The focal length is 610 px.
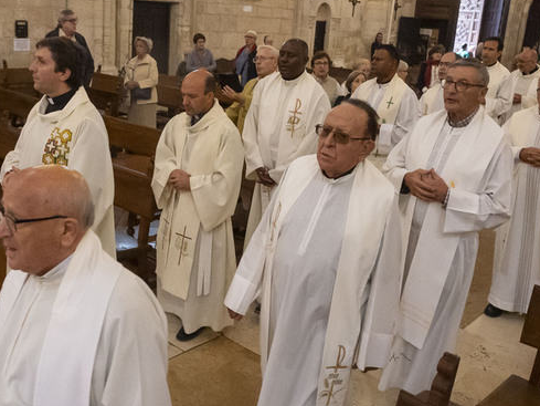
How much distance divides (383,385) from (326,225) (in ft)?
5.40

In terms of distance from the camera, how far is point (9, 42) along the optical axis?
1009 centimetres

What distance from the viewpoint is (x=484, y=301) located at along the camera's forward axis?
17.7ft

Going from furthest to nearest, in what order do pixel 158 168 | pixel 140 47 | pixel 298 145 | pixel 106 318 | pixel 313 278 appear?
pixel 140 47, pixel 298 145, pixel 158 168, pixel 313 278, pixel 106 318

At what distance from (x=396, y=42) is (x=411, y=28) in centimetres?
67

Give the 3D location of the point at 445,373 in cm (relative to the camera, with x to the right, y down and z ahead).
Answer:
(55, 53, 192)

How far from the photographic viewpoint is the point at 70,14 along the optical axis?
7.55 meters

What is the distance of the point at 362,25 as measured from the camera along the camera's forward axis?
18.3m

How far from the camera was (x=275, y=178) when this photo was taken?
4.95m

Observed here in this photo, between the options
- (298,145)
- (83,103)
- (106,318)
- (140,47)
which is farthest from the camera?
(140,47)

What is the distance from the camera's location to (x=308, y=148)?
5.01 m

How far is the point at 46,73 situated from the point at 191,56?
739 centimetres

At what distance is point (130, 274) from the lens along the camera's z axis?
178 cm

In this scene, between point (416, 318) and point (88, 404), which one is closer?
point (88, 404)

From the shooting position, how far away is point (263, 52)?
5.74m

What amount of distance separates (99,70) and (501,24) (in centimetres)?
1785

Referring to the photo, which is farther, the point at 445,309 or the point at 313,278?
the point at 445,309

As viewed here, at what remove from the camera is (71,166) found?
338 centimetres

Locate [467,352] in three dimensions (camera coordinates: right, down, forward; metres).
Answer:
(1.42, 1.08, 4.46)

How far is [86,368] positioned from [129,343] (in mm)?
129

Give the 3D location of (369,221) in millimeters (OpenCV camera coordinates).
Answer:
(406, 77, 2520)

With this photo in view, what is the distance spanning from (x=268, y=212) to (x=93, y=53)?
9.25m

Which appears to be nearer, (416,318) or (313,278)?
(313,278)
